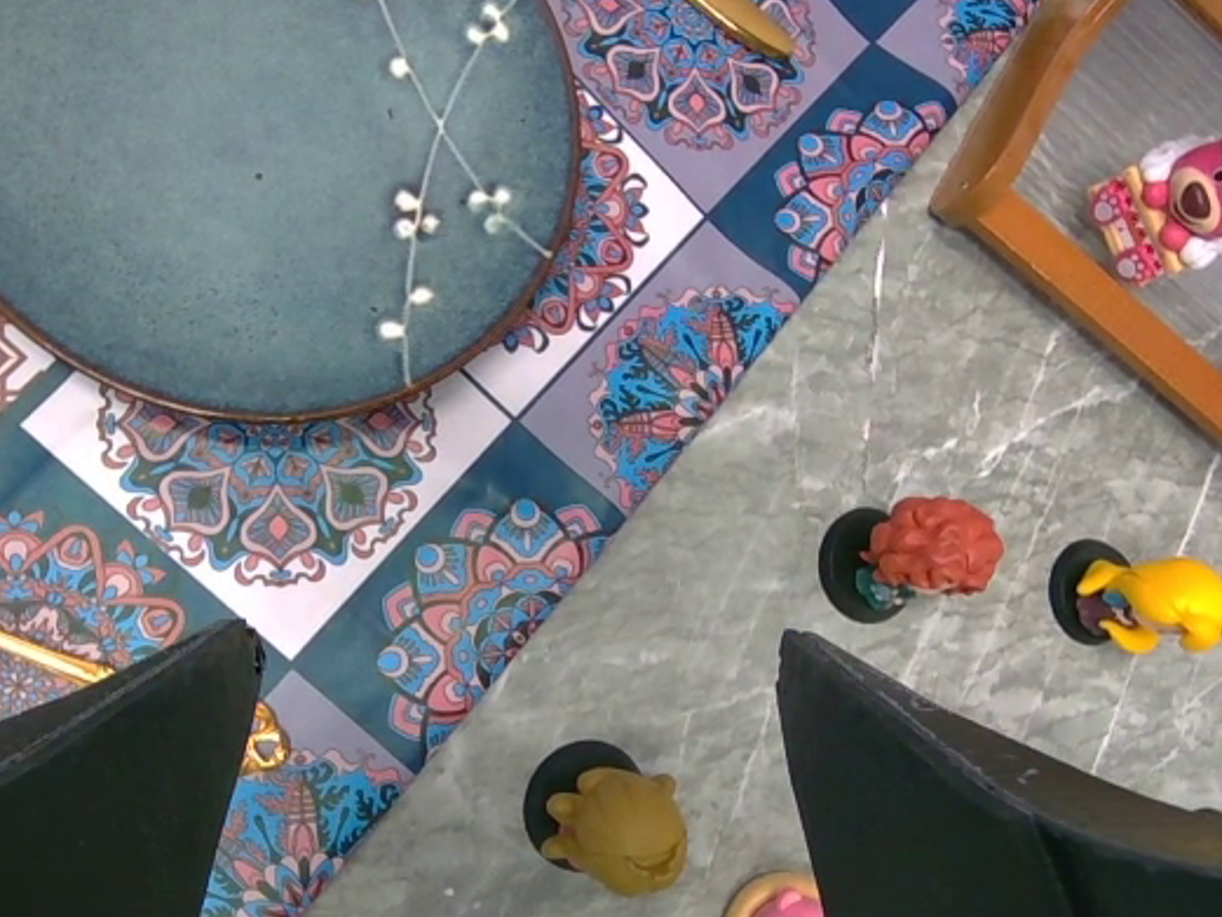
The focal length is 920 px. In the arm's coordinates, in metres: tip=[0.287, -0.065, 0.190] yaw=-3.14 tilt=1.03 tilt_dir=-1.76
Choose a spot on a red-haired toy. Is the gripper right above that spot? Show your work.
Red-haired toy: pixel (934, 545)
Spot straight below the gripper: (387, 644)
Gap right in the picture ~ 0.185 m
Gap up in the picture ~ 0.037 m
Picture right, in the arm's axes = (cos(yaw), sin(yaw)) = (cos(-3.14), sin(-3.14)) = (-1.000, -0.002)
Picture up, in the arm's axes = (-sin(yaw), cos(yaw)) = (0.002, -1.000)
Move = gap right * picture right + gap up * picture up = 0.185 * (-1.000, -0.002) + 0.037 * (0.002, -1.000) = (-0.185, -0.037) m
Target = tip + move = (0.287, -0.065) + (-0.185, -0.037) = (0.102, -0.102) m
Length of the move = sqrt((-0.185)**2 + (-0.037)**2) = 0.189 m
Lined up (within 0.02 m)? 0.189 >= 0.02, so no
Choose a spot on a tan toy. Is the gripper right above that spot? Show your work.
Tan toy: pixel (599, 819)
Spot straight below the gripper: (387, 644)
Gap right in the picture ~ 0.063 m
Gap up in the picture ~ -0.054 m
Picture right, in the arm's axes = (cos(yaw), sin(yaw)) = (cos(-3.14), sin(-3.14)) = (-1.000, -0.002)
Picture up, in the arm's axes = (-sin(yaw), cos(yaw)) = (0.002, -1.000)
Move = gap right * picture right + gap up * picture up = 0.063 * (-1.000, -0.002) + (-0.054) * (0.002, -1.000) = (-0.063, 0.054) m
Target = tip + move = (0.287, -0.065) + (-0.063, 0.054) = (0.224, -0.011) m
Length of the move = sqrt((-0.063)**2 + 0.054**2) = 0.083 m
Lined up (within 0.02 m)? 0.083 >= 0.02, so no
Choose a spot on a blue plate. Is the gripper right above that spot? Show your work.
Blue plate: pixel (193, 170)
Spot straight below the gripper: (387, 644)
Gap right in the picture ~ -0.070 m
Gap up in the picture ~ 0.155 m
Picture right, in the arm's axes = (cos(yaw), sin(yaw)) = (cos(-3.14), sin(-3.14)) = (-1.000, -0.002)
Picture up, in the arm's axes = (-sin(yaw), cos(yaw)) = (0.002, -1.000)
Move = gap right * picture right + gap up * picture up = -0.070 * (-1.000, -0.002) + 0.155 * (0.002, -1.000) = (0.070, -0.155) m
Target = tip + move = (0.287, -0.065) + (0.070, -0.155) = (0.357, -0.220) m
Length of the move = sqrt(0.070**2 + (-0.155)**2) = 0.170 m
Lined up (within 0.02 m)? 0.170 >= 0.02, so no
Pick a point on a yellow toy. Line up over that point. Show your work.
Yellow toy: pixel (1127, 603)
Spot straight below the gripper: (387, 644)
Gap right in the picture ~ 0.296 m
Gap up in the picture ~ 0.020 m
Picture right, in the arm's axes = (cos(yaw), sin(yaw)) = (cos(-3.14), sin(-3.14)) = (-1.000, -0.002)
Picture up, in the arm's axes = (-sin(yaw), cos(yaw)) = (0.002, -1.000)
Move = gap right * picture right + gap up * picture up = 0.296 * (-1.000, -0.002) + 0.020 * (0.002, -1.000) = (-0.296, -0.021) m
Target = tip + move = (0.287, -0.065) + (-0.296, -0.021) = (-0.009, -0.086) m
Length of the move = sqrt((-0.296)**2 + (-0.021)**2) = 0.297 m
Already lined up (within 0.02 m)? 0.297 >= 0.02, so no
